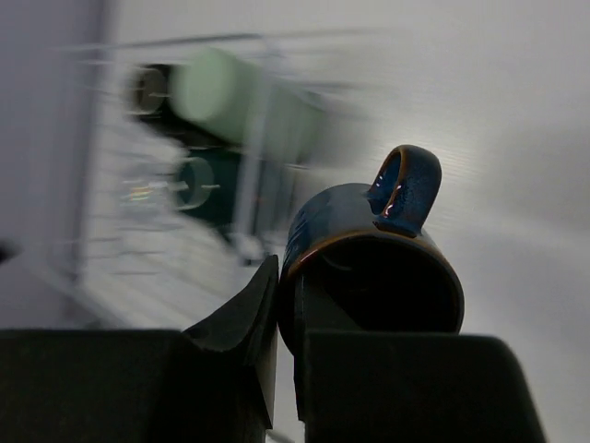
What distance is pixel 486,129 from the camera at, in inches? It's roughly 11.6 in from the lens.
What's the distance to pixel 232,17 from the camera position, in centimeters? The depth is 44.6 cm.
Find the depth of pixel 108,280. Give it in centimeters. Somewhere near 62.2 cm.
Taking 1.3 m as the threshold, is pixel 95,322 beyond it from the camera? Nope.
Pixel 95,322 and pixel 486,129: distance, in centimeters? Best guess: 67.6 cm.
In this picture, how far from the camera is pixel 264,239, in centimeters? Its depth is about 37.2 cm.
